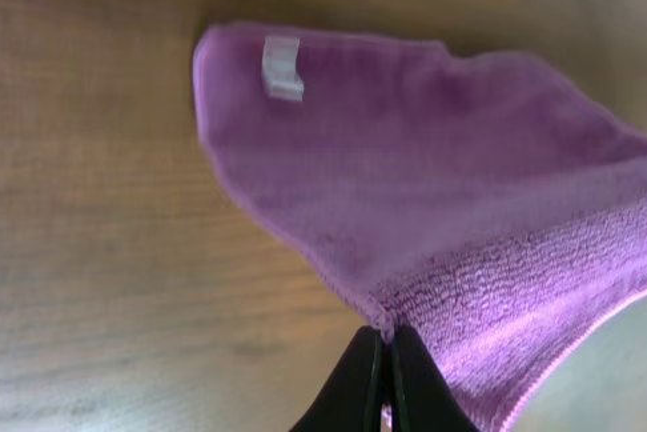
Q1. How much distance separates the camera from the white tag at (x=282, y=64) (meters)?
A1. I'd say 0.258m.

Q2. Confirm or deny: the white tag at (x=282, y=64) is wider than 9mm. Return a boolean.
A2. true

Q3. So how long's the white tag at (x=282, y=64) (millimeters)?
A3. That's around 38mm.

